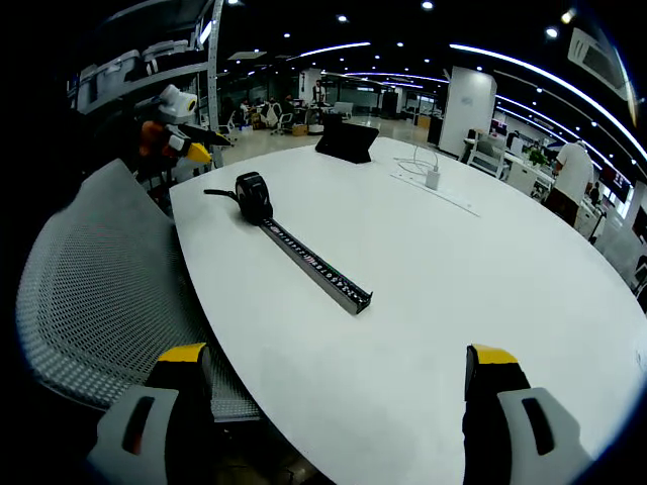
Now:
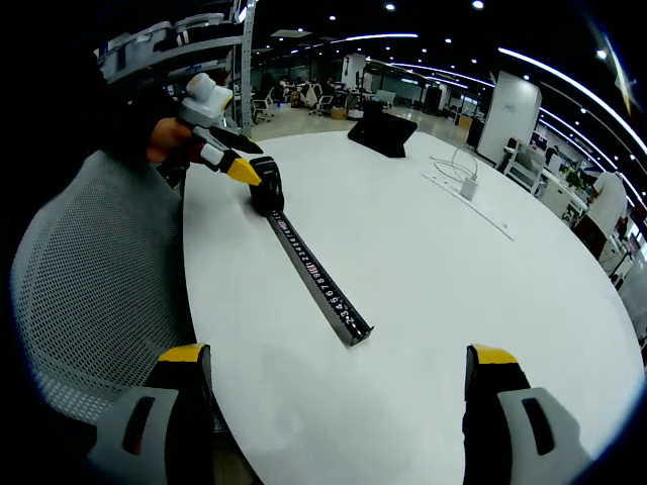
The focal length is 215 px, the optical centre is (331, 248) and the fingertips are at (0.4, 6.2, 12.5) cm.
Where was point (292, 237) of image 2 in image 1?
[287, 238]
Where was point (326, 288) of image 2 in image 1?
[326, 273]
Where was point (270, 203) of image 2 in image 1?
[260, 212]
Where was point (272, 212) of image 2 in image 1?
[263, 221]
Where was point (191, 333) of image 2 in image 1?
[207, 328]
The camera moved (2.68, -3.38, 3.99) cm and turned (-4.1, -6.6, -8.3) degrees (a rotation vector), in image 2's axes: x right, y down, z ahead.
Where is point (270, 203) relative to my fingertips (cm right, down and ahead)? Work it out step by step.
Same point in image 1: (260, 212)
Lens distortion: small
Corrected for the turn = (260, 212) rotated by (4.1, 6.6, 8.3) degrees = (292, 189)
Shift in x = 292 − 270 = 22 px
Pixels from centre = 292 − 331 = -39 px
Depth = (focal length × move right − pixels from centre × move ahead) / shift = (215 × 2.68 − (-39) × 3.99) / 22 = (576.2 − (-155.61)) / 22 = 731.81 / 22 = 33.3 cm
Right of the camera ≈ -9.9 cm
Down from the camera ≈ -7.3 cm
Offset = (right, down, depth) − fingertips = (-9.9, -7.3, 33.3) − (0.4, 6.2, 12.5) = (-10.3, -13.5, 20.8) cm
Between the fingers? no
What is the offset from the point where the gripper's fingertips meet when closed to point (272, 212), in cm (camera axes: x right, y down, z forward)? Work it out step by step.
Same point in image 1: (263, 221)
Lens distortion: small
Corrected for the turn = (263, 221) rotated by (4.1, 6.6, 8.3) degrees = (294, 199)
Shift in x = 294 − 272 = 22 px
Pixels from centre = 294 − 331 = -37 px
Depth = (focal length × move right − pixels from centre × move ahead) / shift = (215 × 2.68 − (-37) × 3.99) / 22 = (576.2 − (-147.63)) / 22 = 723.83 / 22 = 32.9 cm
Right of the camera ≈ -9.4 cm
Down from the camera ≈ -5.7 cm
Offset = (right, down, depth) − fingertips = (-9.4, -5.7, 32.9) − (0.4, 6.2, 12.5) = (-9.8, -11.9, 20.4) cm
Between the fingers? no
